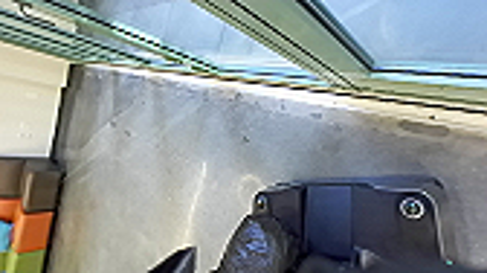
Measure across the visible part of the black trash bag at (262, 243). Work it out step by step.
Real size ≈ 22.2 cm
Endpoints: (230, 243), (297, 243)
Size in pixels = 297 - 230 = 67 px
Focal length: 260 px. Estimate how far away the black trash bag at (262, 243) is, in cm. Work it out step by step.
Distance from the camera = focal length · real size / size in pixels = 260 · 22.2 / 67 = 86.1 cm
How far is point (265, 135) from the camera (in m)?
1.447
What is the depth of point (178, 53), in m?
1.411
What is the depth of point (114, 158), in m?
2.604
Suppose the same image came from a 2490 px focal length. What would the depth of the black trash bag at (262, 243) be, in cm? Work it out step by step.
Distance from the camera = focal length · real size / size in pixels = 2490 · 22.2 / 67 = 825.0 cm
